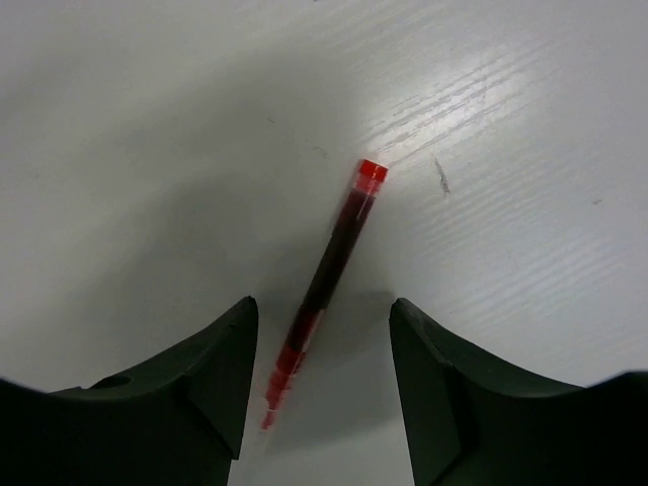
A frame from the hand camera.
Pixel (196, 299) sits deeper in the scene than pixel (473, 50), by 0.8 inches.
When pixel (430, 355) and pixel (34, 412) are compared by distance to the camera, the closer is pixel (34, 412).
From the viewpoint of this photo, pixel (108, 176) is 5.5 inches away.
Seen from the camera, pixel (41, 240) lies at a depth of 5.8 inches.
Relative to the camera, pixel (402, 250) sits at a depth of 5.9 inches.
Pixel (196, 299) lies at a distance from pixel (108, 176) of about 2.1 inches.
